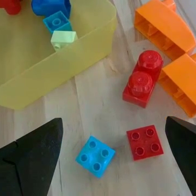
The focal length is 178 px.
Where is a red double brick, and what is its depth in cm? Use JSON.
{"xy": [141, 79], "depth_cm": 19.6}
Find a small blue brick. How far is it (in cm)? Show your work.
Pixel: (95, 156)
Endpoints: (82, 148), (108, 165)
Span in the image = √((108 − 82)² + (165 − 148)²) = 31 px
Actual span ≈ 3.2 cm
Depth = focal length × actual span / span in the image = 178 × 3.2 / 31 = 18.4 cm
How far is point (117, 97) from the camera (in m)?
0.232
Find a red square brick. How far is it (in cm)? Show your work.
Pixel: (145, 142)
Endpoints: (140, 127), (148, 157)
Span in the image = √((148 − 140)² + (157 − 127)²) = 31 px
Actual span ≈ 3.1 cm
Depth = focal length × actual span / span in the image = 178 × 3.1 / 31 = 17.8 cm
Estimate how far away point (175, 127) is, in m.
0.095
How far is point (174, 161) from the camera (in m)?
0.194
